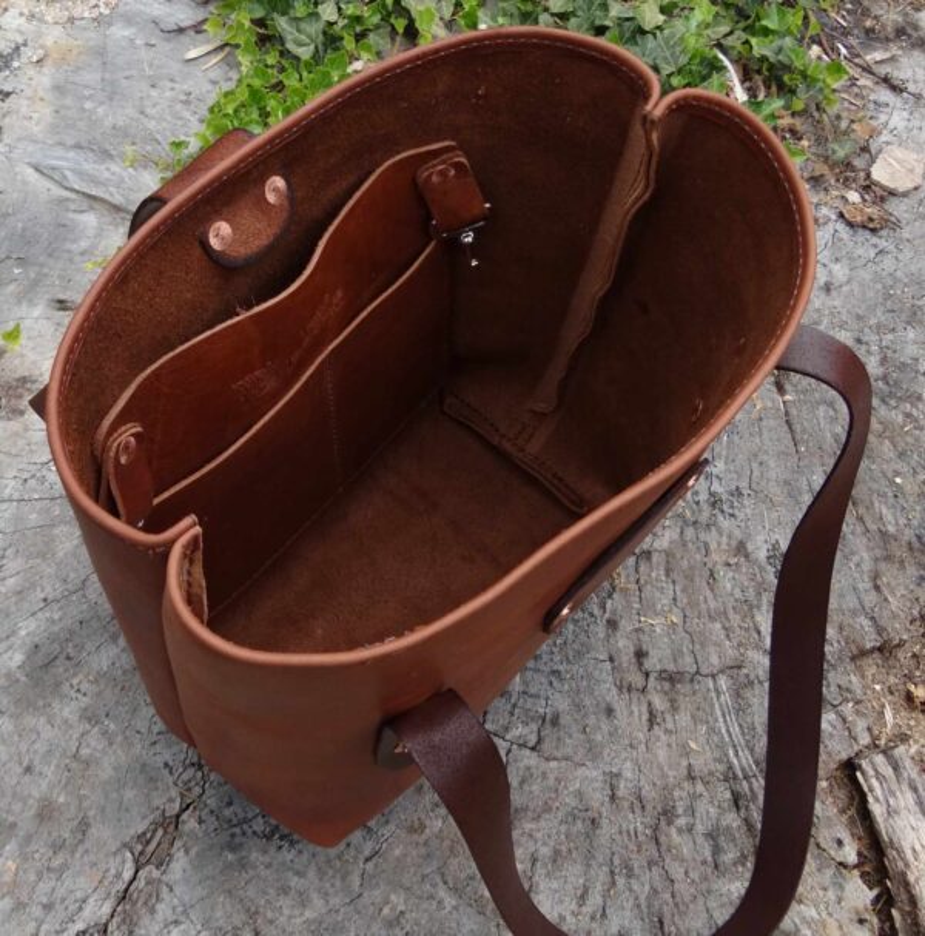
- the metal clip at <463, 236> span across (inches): 1.1
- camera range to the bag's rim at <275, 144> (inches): 31.2
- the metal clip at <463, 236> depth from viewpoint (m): 0.901
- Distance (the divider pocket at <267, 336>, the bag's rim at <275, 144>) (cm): 9.2
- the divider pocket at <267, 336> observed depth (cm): 82.1
